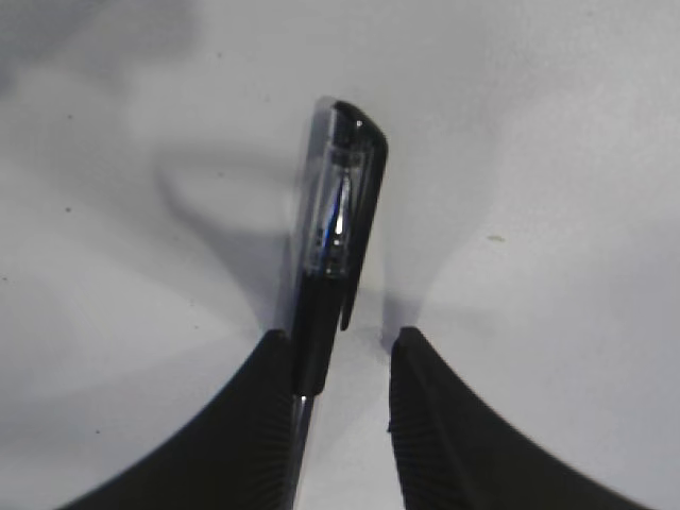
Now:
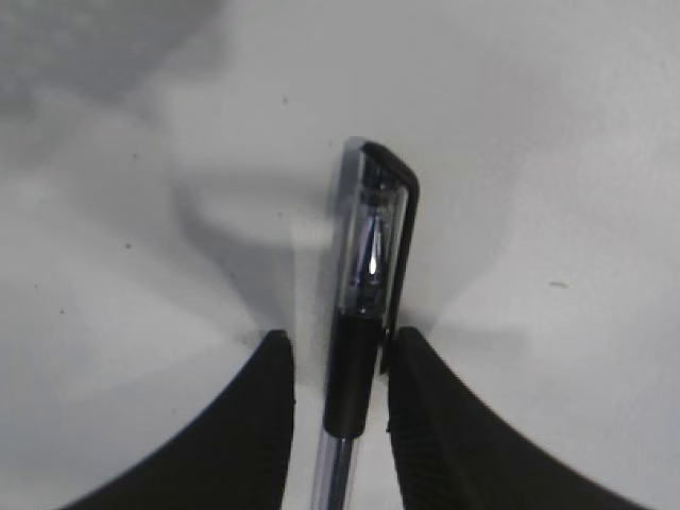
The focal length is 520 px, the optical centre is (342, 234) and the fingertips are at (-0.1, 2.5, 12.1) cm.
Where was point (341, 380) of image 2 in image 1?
[305, 339]
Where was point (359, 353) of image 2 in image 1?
[323, 312]
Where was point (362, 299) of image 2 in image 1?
[328, 259]
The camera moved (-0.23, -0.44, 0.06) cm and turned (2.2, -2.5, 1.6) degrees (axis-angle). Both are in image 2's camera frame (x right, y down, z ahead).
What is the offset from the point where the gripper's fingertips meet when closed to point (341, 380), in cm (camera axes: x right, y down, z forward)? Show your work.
Same point in image 1: (305, 339)
Lens distortion: small
Corrected for the turn = (305, 339) rotated by (-2.2, 2.5, -1.6) degrees = (331, 360)
Disparity in y = 360 - 380 = -20 px
Pixels from centre = 360 - 234 = 126 px
Depth = (focal length · move down - pixels from centre · move ahead) / disparity = (520 · (-0.44) - 126 · 0.06) / (-20) = (-228.8 - 7.56) / (-20) = -236.36 / (-20) = 11.8 cm
Right of the camera = (x - centre x) · depth / focal length = (341 - 342) · 11.8 / 520 = 0.0 cm
Down from the camera = (y - centre y) · depth / focal length = (380 - 234) · 11.8 / 520 = 3.3 cm
From the fingertips = (right, down, depth) - fingertips = (0.0, 3.3, 11.8) - (-0.1, 2.5, 12.1) = (0.1, 0.8, -0.3) cm
If I closed now, would that point be between the fingertips? yes
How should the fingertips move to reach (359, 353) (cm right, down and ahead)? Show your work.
Same point in image 1: (323, 312)
Lens distortion: small
Corrected for the turn = (323, 312) rotated by (-2.2, 2.5, -1.6) degrees = (348, 333)
Disparity in y = 333 - 353 = -20 px
Pixels from centre = 333 - 234 = 99 px
Depth = (focal length · move down - pixels from centre · move ahead) / disparity = (520 · (-0.44) - 99 · 0.06) / (-20) = (-228.8 - 5.94) / (-20) = -234.74 / (-20) = 11.7 cm
Right of the camera = (x - centre x) · depth / focal length = (359 - 342) · 11.7 / 520 = 0.4 cm
Down from the camera = (y - centre y) · depth / focal length = (353 - 234) · 11.7 / 520 = 2.7 cm
From the fingertips = (right, down, depth) - fingertips = (0.4, 2.7, 11.7) - (-0.1, 2.5, 12.1) = (0.5, 0.2, -0.4) cm
If I closed now, would that point be between the fingertips? yes
